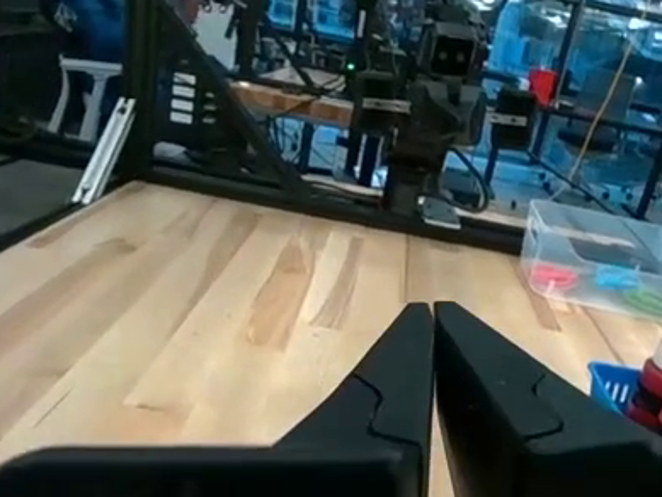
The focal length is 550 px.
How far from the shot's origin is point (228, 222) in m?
0.685

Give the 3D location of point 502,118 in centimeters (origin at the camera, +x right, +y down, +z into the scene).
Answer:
(17.8, -13.5, 55.8)

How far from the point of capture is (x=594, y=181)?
383.5cm

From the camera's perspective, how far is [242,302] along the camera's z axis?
0.513 m

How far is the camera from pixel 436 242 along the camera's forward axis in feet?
2.415

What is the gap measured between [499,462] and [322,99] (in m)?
1.665

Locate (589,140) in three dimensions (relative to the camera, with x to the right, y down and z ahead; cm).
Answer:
(181.2, -75.9, 371.0)

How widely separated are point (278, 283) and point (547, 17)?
149.20 inches

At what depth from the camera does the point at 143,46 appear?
70.2 cm

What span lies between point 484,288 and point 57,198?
49.1cm

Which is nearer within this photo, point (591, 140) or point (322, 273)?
point (322, 273)

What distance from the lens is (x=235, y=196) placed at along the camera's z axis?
757mm

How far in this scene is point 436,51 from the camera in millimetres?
552

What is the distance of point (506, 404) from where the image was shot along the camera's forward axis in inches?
2.54

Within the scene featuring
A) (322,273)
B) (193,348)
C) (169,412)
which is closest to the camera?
(169,412)

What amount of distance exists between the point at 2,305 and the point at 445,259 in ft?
1.492

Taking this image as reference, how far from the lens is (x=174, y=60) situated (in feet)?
2.374

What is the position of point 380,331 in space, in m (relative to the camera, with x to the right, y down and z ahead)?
(0.045, 0.074, 0.500)

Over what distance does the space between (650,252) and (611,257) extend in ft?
0.166

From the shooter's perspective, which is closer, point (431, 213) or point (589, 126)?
point (431, 213)

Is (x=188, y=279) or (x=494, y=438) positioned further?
(x=188, y=279)

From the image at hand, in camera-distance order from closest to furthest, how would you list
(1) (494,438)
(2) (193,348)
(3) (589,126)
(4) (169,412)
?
(1) (494,438) → (4) (169,412) → (2) (193,348) → (3) (589,126)

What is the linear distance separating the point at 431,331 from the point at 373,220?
655 mm
